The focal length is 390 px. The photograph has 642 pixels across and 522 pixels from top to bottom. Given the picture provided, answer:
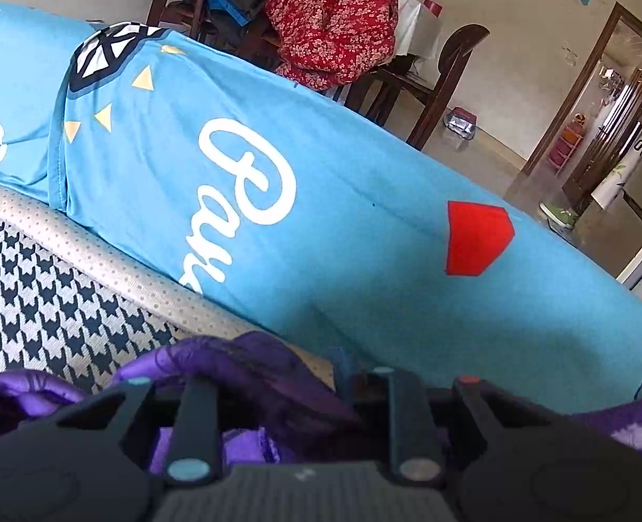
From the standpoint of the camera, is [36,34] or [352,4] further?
[352,4]

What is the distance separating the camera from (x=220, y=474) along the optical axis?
60 mm

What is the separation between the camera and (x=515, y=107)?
312.8 centimetres

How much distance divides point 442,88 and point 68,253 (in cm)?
178.5

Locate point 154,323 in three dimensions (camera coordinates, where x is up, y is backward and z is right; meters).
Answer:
(-0.048, -0.279, -0.127)

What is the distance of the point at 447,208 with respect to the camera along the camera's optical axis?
27.3 cm

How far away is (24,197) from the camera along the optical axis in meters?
0.28

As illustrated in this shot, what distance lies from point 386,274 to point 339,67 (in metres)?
0.87

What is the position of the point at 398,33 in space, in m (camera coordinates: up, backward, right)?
(0.866, -1.296, 0.306)

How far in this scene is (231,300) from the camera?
307mm

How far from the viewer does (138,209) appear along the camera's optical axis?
286mm

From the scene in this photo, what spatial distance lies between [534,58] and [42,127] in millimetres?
3797

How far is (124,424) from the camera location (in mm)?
68

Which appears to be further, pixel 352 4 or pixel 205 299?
pixel 352 4

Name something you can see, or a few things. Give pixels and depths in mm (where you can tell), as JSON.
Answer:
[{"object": "blue printed cover", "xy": [321, 216], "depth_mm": 277}, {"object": "purple garment", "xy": [243, 368]}]

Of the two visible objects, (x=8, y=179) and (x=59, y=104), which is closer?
(x=59, y=104)

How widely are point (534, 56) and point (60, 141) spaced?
3790mm

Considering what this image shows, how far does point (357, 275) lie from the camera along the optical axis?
0.947 feet
